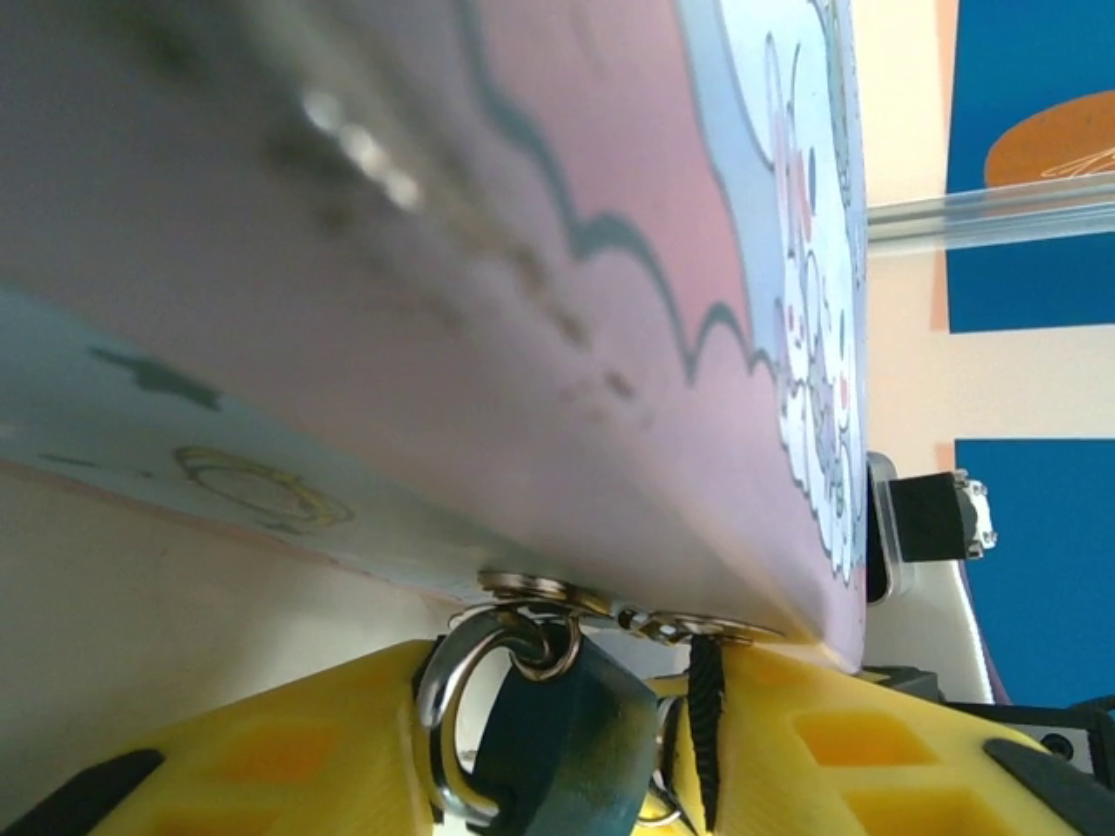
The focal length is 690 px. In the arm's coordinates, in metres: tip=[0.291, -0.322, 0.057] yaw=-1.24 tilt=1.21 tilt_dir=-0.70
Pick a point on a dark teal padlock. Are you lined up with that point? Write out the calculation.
Dark teal padlock: pixel (575, 742)
Going straight down, the gripper lands at: (343, 641)
Gap right in the picture ≈ -0.014 m (as if seen from straight overhead; perspective puts the point's pixel right of the landing spot)
Gap up in the picture ≈ -0.004 m
Picture right, in the arm's axes = (cos(yaw), sin(yaw)) = (cos(-1.24), sin(-1.24)) = (0.325, -0.946)
Picture up, in the arm's axes = (-sin(yaw), cos(yaw)) = (0.946, 0.325)
Move = gap right × picture right + gap up × picture up = -0.014 × (0.325, -0.946) + (-0.004) × (0.946, 0.325) = (-0.008, 0.012) m
Target = tip + move = (0.291, -0.322) + (-0.008, 0.012) = (0.283, -0.310) m
Length of the move = √((-0.008)² + 0.012²) = 0.014 m
Lined up (within 0.02 m)? 0.014 < 0.02, so yes
